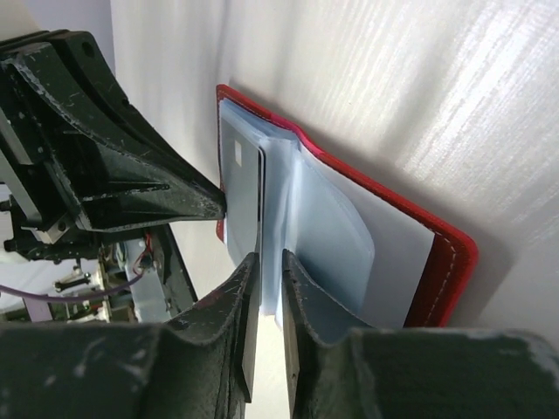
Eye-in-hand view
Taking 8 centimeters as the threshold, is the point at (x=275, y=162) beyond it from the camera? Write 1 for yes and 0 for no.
1

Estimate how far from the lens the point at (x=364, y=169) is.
About 11.5 centimeters

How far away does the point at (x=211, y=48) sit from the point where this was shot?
About 20.9 centimeters

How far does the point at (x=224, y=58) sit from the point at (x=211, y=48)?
About 2.1 centimeters

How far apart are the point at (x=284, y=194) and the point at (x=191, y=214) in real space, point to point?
About 8.1 centimeters

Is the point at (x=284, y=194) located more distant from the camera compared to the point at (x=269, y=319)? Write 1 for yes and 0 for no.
0

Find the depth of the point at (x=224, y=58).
About 19.5 centimeters

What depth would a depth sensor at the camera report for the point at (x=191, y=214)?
About 20.4 centimeters

